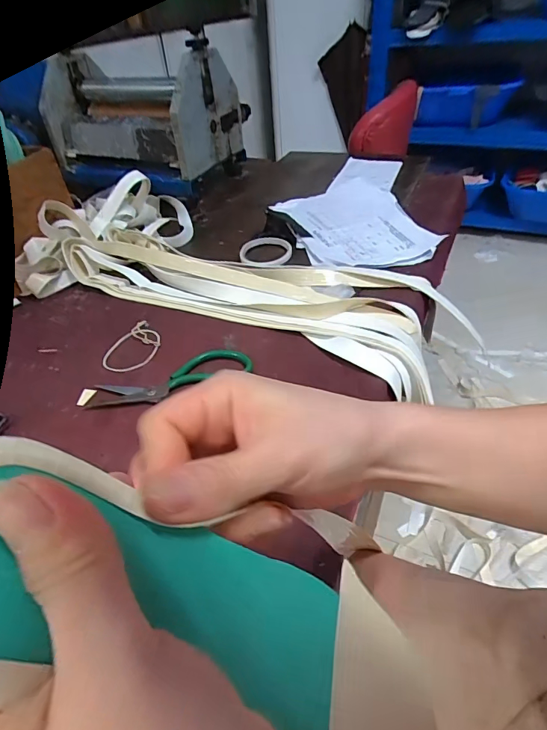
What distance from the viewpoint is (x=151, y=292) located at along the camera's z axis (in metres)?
0.643

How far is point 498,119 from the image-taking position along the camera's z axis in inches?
73.98

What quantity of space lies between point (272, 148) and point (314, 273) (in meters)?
2.217

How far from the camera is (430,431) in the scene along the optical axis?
21.0 centimetres

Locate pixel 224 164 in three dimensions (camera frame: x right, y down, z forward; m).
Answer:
(-0.111, -0.454, 0.950)

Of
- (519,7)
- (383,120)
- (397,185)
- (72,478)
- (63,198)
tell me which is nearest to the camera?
(72,478)

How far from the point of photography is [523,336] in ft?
5.601

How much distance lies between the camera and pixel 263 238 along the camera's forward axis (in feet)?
2.385

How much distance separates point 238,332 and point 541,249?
77.04 inches

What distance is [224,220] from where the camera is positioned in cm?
84.8

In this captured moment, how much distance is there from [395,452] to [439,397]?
1.339 meters

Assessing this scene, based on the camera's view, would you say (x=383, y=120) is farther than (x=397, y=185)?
Yes

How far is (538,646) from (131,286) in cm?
64.2

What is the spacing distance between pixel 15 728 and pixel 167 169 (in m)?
0.934

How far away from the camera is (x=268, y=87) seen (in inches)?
83.60

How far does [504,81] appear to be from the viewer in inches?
68.99

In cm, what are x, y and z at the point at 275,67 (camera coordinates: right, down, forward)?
(0.9, -143.7, 202.2)

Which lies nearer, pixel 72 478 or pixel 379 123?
pixel 72 478

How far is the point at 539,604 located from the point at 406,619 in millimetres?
116

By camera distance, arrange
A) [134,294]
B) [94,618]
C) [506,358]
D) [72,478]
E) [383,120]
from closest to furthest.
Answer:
[94,618]
[72,478]
[134,294]
[383,120]
[506,358]

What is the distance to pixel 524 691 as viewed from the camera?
0.300 metres

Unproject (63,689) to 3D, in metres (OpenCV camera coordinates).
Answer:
(-0.047, 0.072, 0.093)
